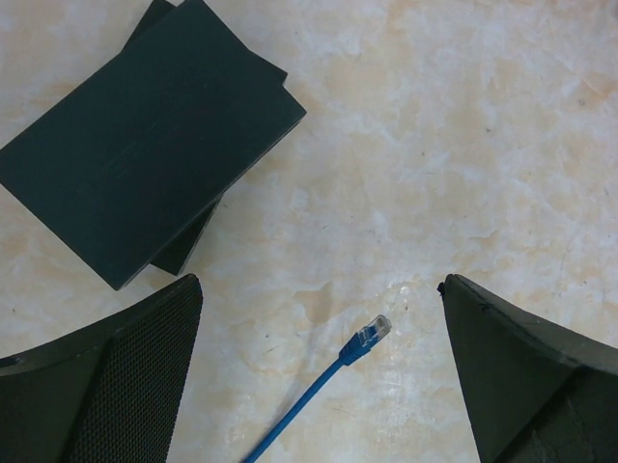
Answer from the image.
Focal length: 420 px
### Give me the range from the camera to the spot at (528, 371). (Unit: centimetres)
8.7

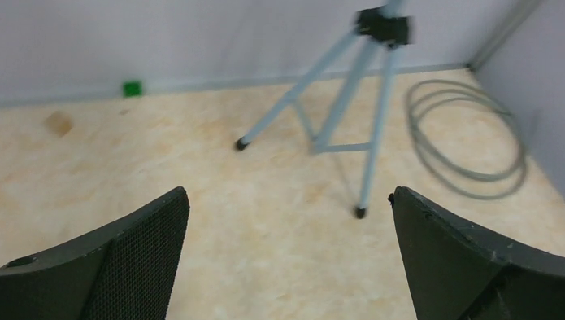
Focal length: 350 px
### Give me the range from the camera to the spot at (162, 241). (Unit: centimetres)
12.0

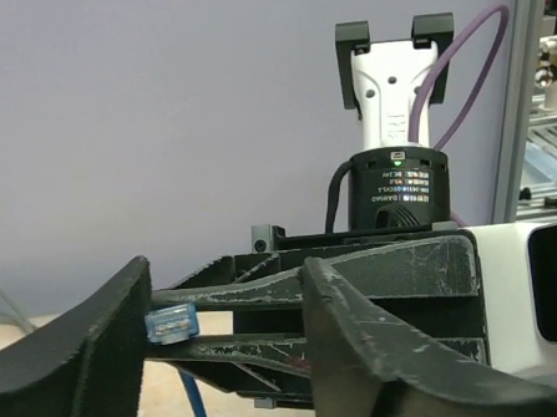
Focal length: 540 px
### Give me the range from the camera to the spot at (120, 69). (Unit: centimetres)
69.7

